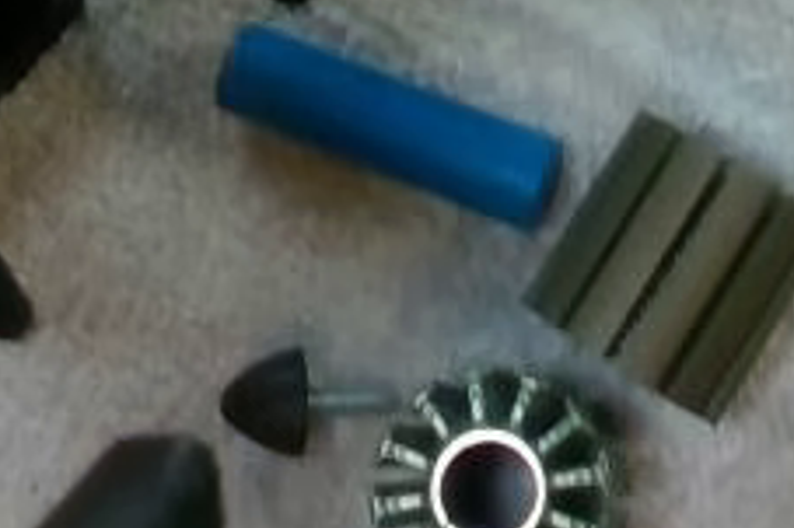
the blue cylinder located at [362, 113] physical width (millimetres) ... 16
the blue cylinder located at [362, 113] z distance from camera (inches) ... 15.4
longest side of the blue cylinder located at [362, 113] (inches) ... 2.6
